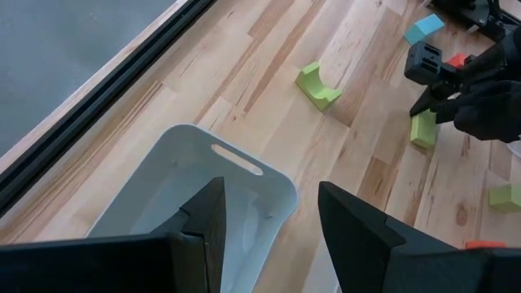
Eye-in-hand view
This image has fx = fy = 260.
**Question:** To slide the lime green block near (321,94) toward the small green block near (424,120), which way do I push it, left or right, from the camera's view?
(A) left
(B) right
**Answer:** (B)

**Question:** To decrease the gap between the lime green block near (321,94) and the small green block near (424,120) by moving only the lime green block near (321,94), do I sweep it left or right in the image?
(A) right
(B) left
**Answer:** (A)

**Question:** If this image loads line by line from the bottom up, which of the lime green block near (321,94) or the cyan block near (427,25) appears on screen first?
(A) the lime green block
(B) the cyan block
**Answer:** (A)

